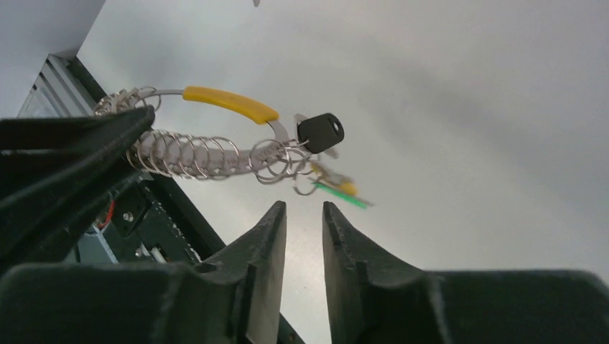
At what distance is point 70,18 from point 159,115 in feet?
1.042

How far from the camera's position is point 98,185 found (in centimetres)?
15.3

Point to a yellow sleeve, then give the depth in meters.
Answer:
[230,104], 0.216 meters

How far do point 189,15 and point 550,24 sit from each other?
1.395 ft

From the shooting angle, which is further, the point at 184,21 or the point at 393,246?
the point at 184,21

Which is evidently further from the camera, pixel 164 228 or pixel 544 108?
pixel 164 228

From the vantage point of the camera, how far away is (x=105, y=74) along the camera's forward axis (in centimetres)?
50.6

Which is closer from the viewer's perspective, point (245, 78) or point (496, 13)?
point (496, 13)

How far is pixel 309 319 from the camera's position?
0.327 meters

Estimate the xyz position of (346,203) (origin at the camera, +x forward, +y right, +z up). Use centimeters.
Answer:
(32.0, 4.1, -3.2)

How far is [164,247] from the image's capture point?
417mm

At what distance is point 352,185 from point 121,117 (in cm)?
21.7

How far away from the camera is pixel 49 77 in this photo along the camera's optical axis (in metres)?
0.572

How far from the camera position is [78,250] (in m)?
0.491

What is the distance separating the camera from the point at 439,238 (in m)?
0.281

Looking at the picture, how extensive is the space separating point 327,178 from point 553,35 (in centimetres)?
23.2

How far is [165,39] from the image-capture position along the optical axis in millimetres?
453

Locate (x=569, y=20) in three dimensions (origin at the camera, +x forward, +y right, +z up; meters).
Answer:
(0.253, 0.216, 0.126)

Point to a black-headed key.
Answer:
[320, 132]
